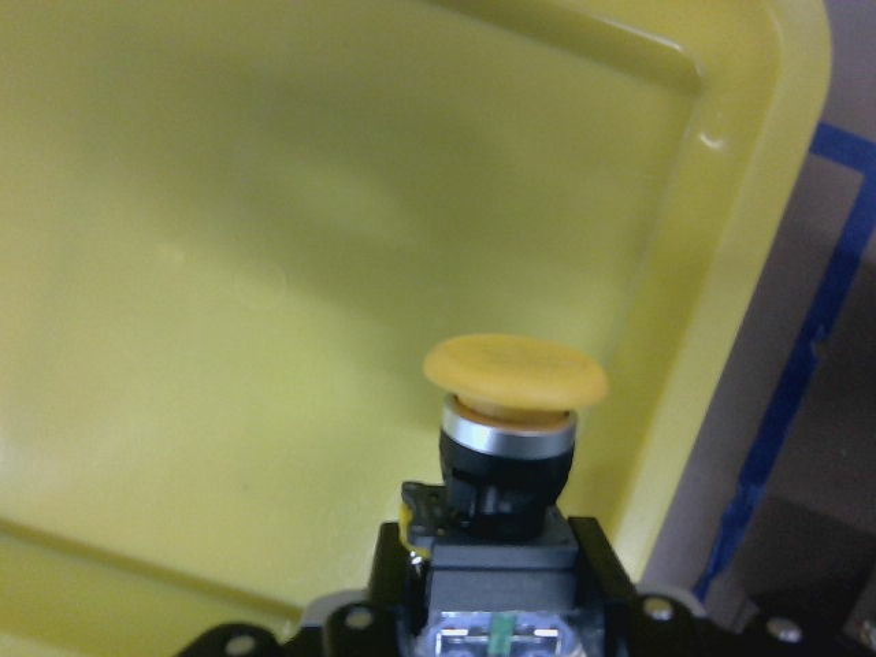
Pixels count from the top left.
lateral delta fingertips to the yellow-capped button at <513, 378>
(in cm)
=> Right by 0.4 centimetres.
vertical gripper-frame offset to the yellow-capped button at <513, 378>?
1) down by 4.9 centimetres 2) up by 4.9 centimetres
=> 2) up by 4.9 centimetres
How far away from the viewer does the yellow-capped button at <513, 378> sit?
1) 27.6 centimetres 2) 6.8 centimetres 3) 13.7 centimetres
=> 3) 13.7 centimetres
